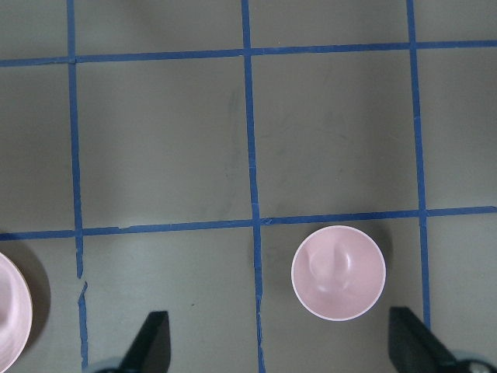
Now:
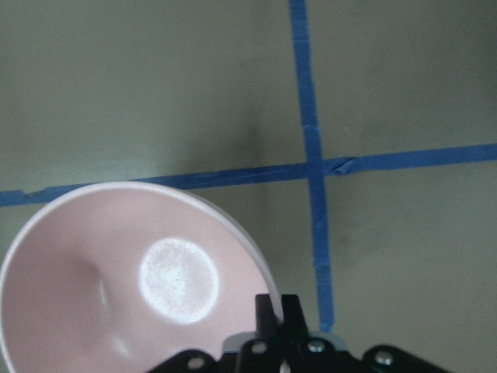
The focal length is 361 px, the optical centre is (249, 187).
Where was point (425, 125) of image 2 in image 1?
[303, 205]
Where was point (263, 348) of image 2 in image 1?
on the gripper
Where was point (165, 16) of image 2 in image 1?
[193, 153]
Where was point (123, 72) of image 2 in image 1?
[172, 175]
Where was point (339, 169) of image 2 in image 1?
[267, 223]
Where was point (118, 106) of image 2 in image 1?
[168, 189]
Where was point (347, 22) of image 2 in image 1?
[271, 161]
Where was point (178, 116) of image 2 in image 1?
[196, 196]
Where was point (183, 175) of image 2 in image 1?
[196, 222]
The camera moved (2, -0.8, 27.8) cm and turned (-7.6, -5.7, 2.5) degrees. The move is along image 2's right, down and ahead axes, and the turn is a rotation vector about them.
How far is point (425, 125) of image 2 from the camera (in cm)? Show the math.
Match in image 1: (303, 205)
Lens distortion: small
With the camera's turn undone = (303, 205) rotated by (7.6, 5.7, -2.5) degrees = (340, 154)
Shift in x = 340 - 425 = -85 px
Pixels from centre = 340 - 249 = 91 px
Depth = (focal length * move right - pixels from centre * move ahead) / shift = (361 * 2 - 91 * 27.8) / (-85) = (722 - 2529.8) / (-85) = -1807.8 / (-85) = 21.3 cm
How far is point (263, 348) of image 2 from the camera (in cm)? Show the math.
Match in image 1: it moves with the camera, so can't triangulate
Estimated depth ~ 11.2 cm
